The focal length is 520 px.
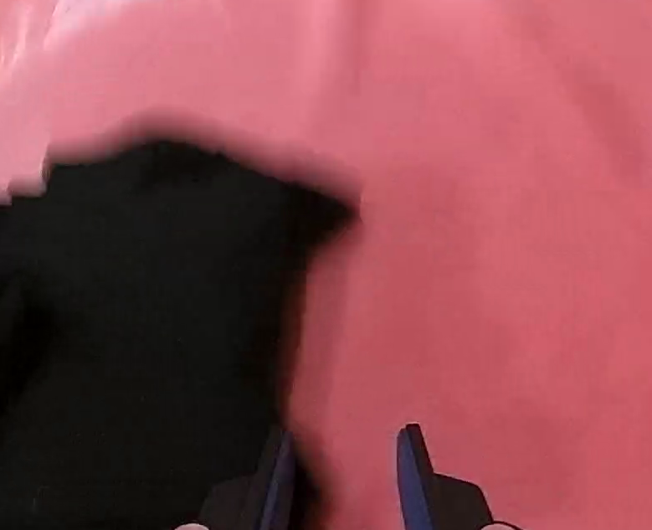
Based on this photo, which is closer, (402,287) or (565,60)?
(402,287)

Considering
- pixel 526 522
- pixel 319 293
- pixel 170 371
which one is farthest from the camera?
pixel 319 293

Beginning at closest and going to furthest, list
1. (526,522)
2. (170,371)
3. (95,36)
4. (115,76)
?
(526,522) < (170,371) < (115,76) < (95,36)

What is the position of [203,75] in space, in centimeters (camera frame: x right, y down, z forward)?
(-7.8, -12.1, 30.7)

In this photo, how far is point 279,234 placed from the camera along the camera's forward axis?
0.19 metres

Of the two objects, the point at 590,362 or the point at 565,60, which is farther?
the point at 565,60

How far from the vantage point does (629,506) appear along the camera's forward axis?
12.1 cm

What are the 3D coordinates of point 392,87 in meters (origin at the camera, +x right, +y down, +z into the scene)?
(0.033, -0.091, 0.253)

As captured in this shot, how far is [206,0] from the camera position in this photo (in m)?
0.40

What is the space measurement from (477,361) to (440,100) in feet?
0.45

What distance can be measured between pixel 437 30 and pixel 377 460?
0.24 metres

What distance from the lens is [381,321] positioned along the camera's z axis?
0.18 meters

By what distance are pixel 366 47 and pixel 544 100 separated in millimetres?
110

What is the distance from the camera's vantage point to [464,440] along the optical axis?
5.76 inches

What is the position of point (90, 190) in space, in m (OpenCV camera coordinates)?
(-0.105, -0.035, 0.212)

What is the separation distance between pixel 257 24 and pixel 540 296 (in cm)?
27.4

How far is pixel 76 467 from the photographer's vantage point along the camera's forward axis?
0.14m

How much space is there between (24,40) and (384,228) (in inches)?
29.52

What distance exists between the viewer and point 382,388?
162mm

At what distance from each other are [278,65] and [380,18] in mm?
71

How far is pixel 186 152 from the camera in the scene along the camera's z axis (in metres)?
0.21

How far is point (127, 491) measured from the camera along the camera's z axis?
0.13m

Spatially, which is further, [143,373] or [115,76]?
[115,76]
